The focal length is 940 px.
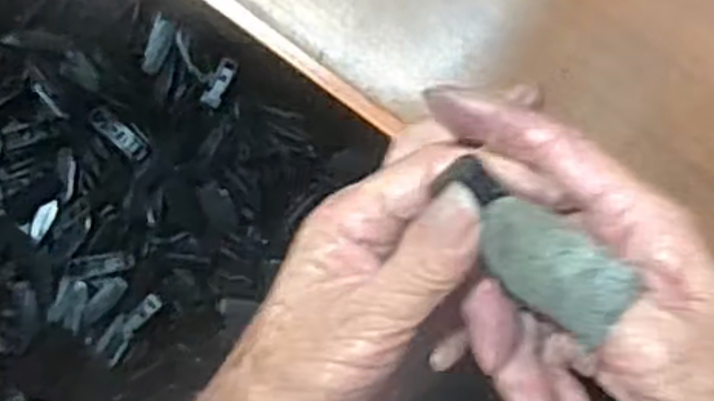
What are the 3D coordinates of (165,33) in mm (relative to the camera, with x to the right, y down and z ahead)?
(-165, -145, 807)

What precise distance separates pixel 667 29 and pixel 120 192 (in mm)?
546

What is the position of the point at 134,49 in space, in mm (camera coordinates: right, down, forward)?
(-194, -131, 813)

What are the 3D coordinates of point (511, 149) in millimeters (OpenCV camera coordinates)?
(47, -15, 285)

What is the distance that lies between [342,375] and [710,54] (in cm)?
21.8

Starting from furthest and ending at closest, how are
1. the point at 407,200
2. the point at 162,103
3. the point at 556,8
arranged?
the point at 162,103
the point at 556,8
the point at 407,200

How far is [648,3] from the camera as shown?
15.29 inches

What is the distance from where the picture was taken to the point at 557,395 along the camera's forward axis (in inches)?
11.48

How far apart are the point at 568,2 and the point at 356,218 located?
15.4 centimetres

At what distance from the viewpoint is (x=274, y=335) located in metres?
0.289

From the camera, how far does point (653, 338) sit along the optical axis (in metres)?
0.255

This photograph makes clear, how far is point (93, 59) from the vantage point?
0.820 meters

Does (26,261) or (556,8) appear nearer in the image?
(556,8)

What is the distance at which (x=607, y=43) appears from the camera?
0.389 meters

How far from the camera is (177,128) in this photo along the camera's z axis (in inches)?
31.68

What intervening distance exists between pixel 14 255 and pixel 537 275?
0.683 metres

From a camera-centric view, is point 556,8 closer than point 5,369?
Yes

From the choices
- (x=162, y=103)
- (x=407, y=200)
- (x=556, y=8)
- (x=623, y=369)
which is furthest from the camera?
(x=162, y=103)

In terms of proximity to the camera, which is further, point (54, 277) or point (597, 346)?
point (54, 277)

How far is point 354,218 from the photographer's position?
29.9 cm

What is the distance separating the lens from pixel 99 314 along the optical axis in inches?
32.72

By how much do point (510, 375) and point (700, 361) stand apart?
0.057 m

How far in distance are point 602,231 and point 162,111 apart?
23.16 inches
